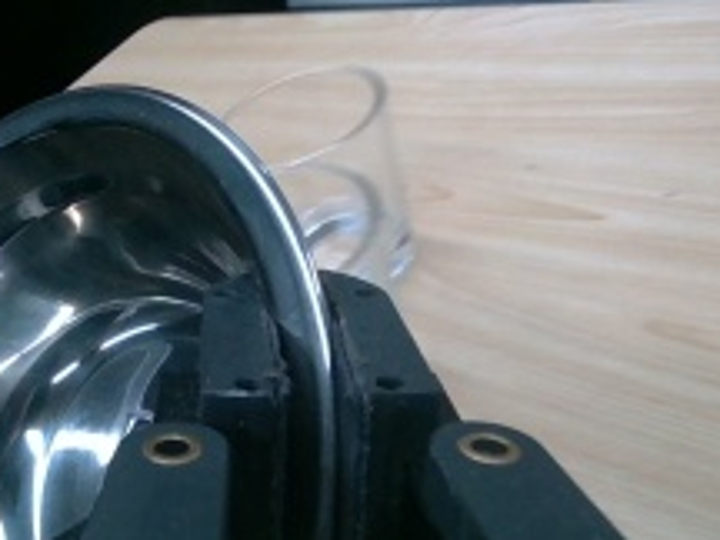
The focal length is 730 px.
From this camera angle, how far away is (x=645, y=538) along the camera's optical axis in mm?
231

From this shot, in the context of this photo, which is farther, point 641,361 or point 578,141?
point 578,141

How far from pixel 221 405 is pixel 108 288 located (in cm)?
10.0

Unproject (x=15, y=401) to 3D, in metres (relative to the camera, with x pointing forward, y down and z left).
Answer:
(0.161, 0.032, 0.082)

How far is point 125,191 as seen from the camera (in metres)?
0.15

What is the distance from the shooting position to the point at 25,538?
15.5cm

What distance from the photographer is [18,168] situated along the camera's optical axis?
5.98 inches

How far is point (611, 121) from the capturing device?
38.3cm

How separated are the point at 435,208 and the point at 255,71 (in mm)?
237

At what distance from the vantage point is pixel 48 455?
6.24 inches

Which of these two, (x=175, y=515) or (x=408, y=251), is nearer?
(x=175, y=515)

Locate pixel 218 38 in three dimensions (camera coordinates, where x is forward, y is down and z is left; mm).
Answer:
(606, -196, 121)

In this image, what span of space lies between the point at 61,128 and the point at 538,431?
193 mm

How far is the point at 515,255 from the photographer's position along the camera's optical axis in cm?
33.2

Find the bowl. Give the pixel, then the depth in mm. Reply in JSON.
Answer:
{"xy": [25, 388], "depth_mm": 162}

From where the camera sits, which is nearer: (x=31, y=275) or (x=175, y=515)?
(x=175, y=515)

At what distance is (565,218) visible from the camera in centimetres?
34.0

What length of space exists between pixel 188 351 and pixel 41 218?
0.05 m
